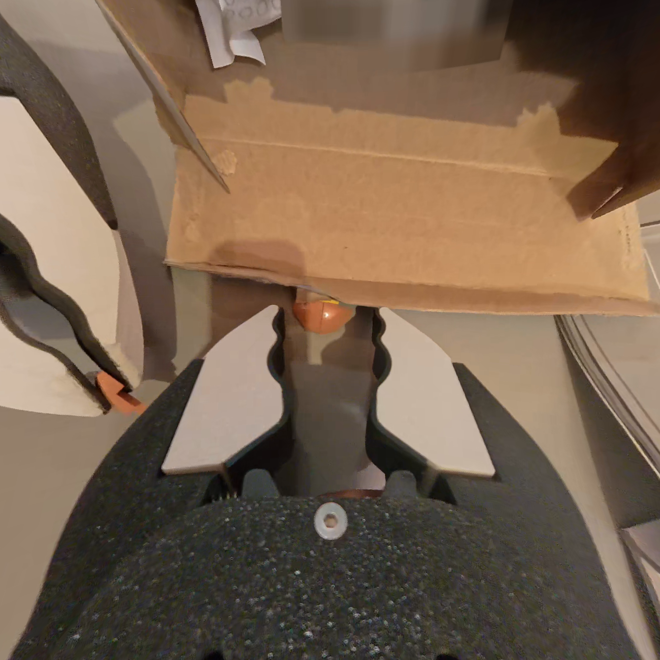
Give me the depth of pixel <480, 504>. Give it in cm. about 5.6 cm
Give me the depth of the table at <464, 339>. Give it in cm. about 15.0 cm
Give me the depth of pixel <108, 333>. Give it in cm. about 8.8 cm
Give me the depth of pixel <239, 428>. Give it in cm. about 7.0 cm
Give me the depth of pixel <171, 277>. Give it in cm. about 14.6 cm
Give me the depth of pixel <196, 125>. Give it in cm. about 15.1 cm
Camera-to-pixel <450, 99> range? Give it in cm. about 16.2 cm
